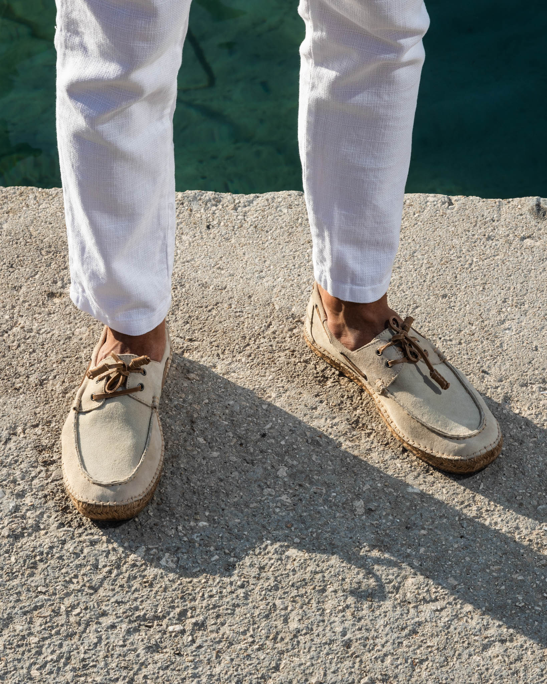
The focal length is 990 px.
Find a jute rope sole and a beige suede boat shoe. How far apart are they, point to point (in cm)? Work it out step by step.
Jute rope sole: at (392, 429), depth ≈ 107.5 cm
Beige suede boat shoe: at (413, 392), depth ≈ 106.2 cm
Gap across the image ≈ 4.5 cm
Depth gap = 107.5 - 106.2 = 1.3 cm
Total distance = sqrt(gap across the image^2 + depth gap^2) = sqrt(4.5^2 + 1.3^2) = 4.7 cm
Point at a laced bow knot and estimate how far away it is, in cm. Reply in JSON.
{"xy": [410, 348], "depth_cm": 107.7}
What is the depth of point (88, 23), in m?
0.861
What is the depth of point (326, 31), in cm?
95.2
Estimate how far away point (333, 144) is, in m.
1.006
